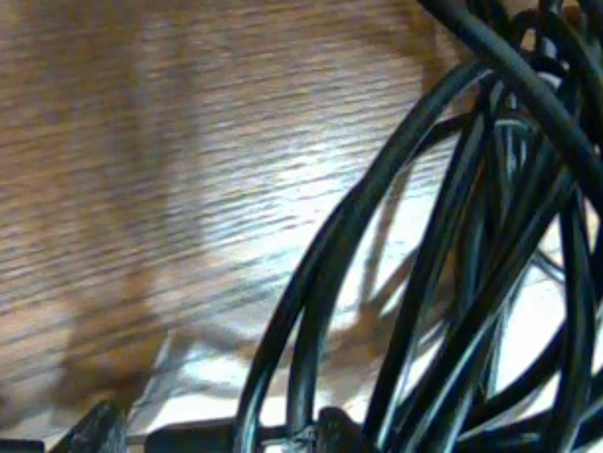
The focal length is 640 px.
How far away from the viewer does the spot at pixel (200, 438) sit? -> 0.129m
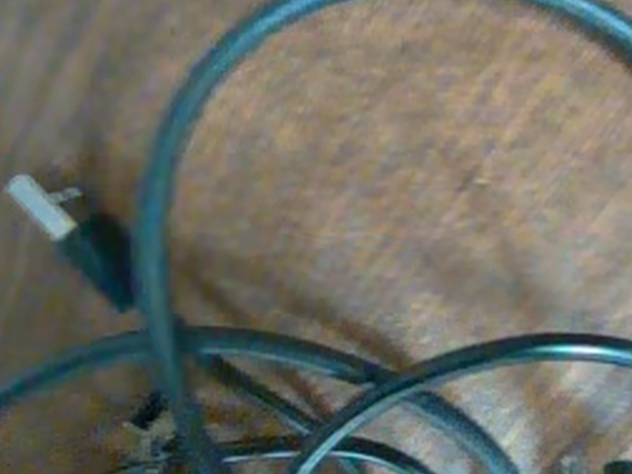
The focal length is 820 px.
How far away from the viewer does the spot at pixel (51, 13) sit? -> 0.141m
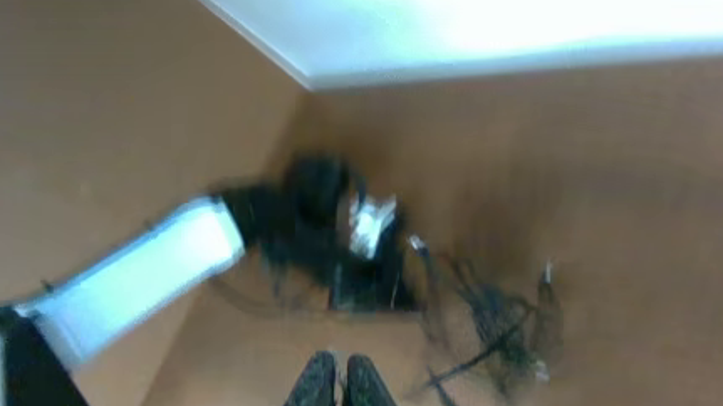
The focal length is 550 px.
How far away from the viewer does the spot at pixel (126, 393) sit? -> 0.982m
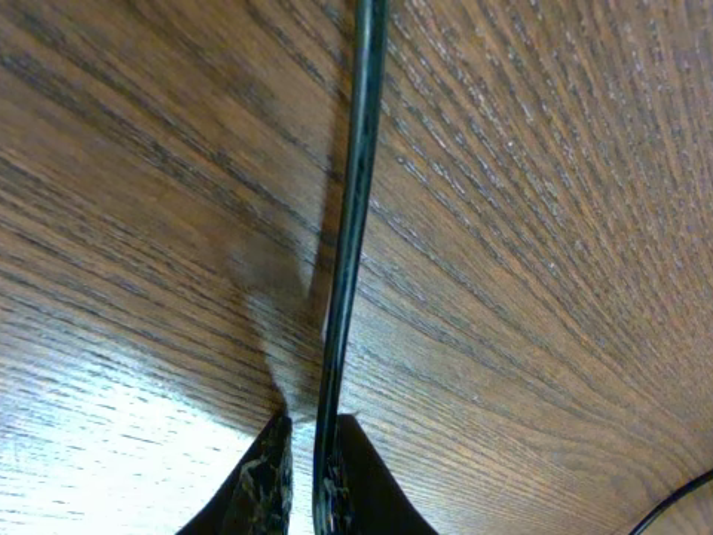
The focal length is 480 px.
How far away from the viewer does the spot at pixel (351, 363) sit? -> 0.092m
